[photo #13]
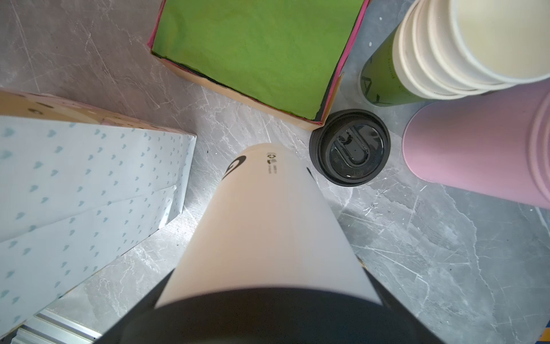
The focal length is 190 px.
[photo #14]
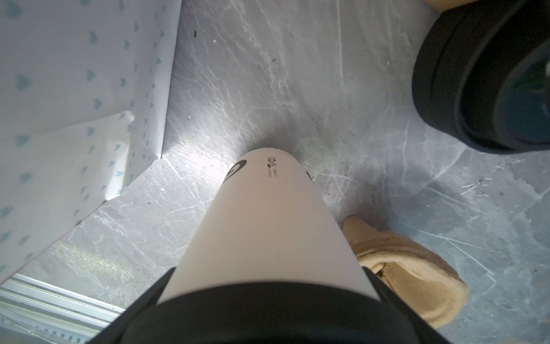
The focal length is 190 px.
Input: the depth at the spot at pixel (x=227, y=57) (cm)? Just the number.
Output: 12.9
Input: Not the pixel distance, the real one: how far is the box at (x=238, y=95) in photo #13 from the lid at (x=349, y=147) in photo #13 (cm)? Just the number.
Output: 14.1
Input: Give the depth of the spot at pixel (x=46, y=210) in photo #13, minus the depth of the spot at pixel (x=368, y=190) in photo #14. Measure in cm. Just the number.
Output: -6.4
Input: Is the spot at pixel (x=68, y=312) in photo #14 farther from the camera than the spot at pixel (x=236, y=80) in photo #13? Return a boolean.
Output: True
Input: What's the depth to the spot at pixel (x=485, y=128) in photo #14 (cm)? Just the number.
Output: 10.2
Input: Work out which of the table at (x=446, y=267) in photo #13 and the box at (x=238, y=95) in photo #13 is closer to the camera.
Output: box
